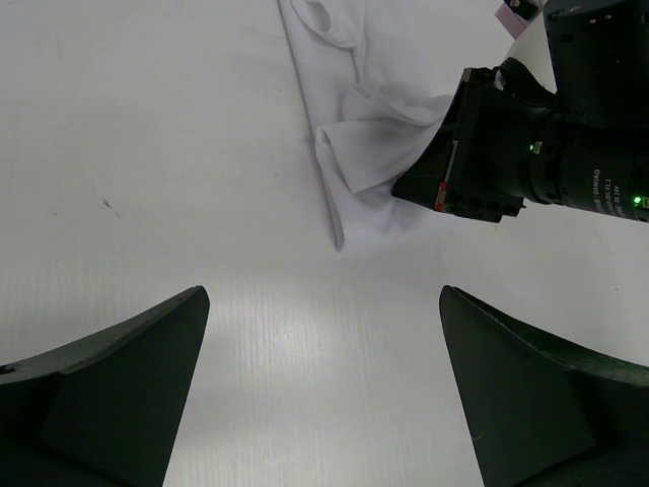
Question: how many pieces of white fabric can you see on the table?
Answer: just one

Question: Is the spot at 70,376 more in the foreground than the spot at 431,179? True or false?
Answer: True

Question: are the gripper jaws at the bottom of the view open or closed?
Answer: open

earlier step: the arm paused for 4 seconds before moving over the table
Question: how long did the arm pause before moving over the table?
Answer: 4 seconds

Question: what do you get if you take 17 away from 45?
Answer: 45 minus 17 is 28.

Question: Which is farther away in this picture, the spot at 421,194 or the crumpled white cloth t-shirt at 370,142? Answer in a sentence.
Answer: That's the crumpled white cloth t-shirt at 370,142.

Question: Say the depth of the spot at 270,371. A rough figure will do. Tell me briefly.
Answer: 303 mm from the camera.

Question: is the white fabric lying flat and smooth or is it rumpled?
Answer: it's rumpled, with loose folds bunched up near the black robot arm.

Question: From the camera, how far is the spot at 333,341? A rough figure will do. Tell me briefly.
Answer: Maybe 327 mm.

